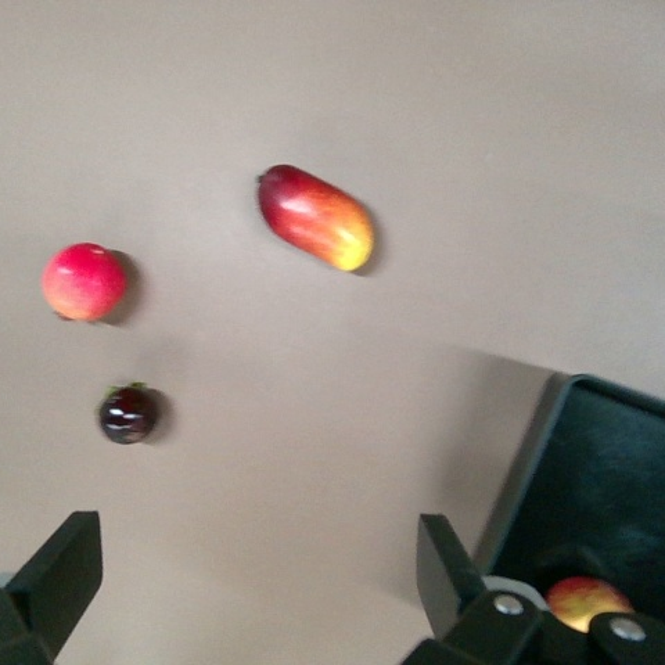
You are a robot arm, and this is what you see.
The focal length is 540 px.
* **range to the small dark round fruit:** 0.538 metres
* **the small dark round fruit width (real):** 0.060 metres
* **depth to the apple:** 0.423 metres
